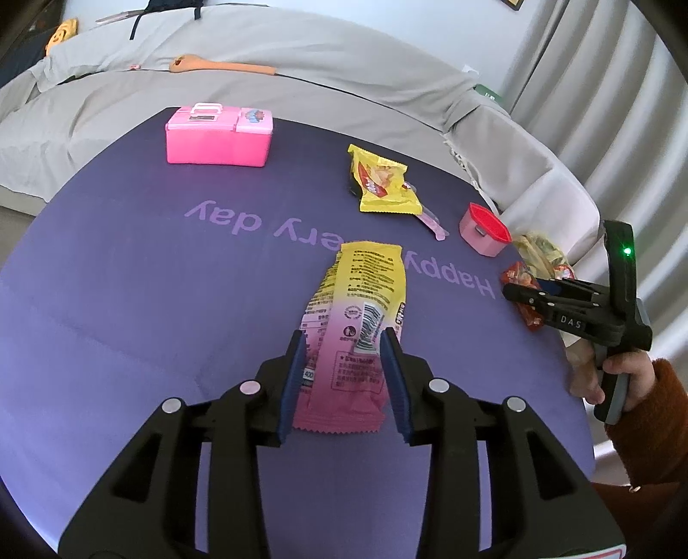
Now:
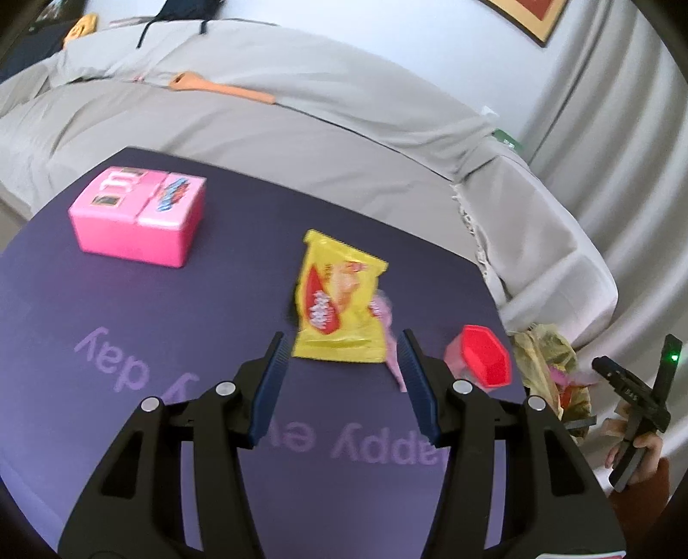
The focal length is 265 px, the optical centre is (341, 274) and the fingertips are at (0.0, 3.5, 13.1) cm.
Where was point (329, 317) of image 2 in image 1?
[378, 191]
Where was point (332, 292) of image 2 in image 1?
[374, 180]
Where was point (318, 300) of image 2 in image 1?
[368, 181]
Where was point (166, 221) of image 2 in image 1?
[260, 127]
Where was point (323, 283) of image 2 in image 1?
[368, 174]
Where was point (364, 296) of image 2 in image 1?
[398, 180]
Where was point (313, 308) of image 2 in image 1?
[367, 184]
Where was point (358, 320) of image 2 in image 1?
[399, 190]
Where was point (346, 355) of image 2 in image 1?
[396, 209]
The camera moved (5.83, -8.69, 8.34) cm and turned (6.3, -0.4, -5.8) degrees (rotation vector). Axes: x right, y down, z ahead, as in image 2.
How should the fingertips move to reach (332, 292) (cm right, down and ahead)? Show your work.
In image 1: (374, 180)
Lens distortion: too large to triangulate
Depth by eye ≈ 21.4 cm
Right of the camera = (x − centre x) × depth ÷ focal length = (332 − 341) × 21.4 ÷ 265 = -0.7 cm
Down from the camera = (y − centre y) × depth ÷ focal length = (292 − 274) × 21.4 ÷ 265 = 1.5 cm
Offset = (right, down, depth) − fingertips = (-0.7, 1.5, 21.4) − (0.0, 3.5, 13.1) = (-0.7, -2.0, 8.3) cm
Between the fingers? no
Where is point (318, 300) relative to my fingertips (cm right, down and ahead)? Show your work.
In image 1: (368, 181)
Lens distortion: too large to triangulate
Depth by eye ≈ 20.1 cm
Right of the camera = (x − centre x) × depth ÷ focal length = (318 − 341) × 20.1 ÷ 265 = -1.7 cm
Down from the camera = (y − centre y) × depth ÷ focal length = (300 − 274) × 20.1 ÷ 265 = 2.0 cm
Offset = (right, down, depth) − fingertips = (-1.7, 2.0, 20.1) − (0.0, 3.5, 13.1) = (-1.7, -1.5, 7.0) cm
Between the fingers? no
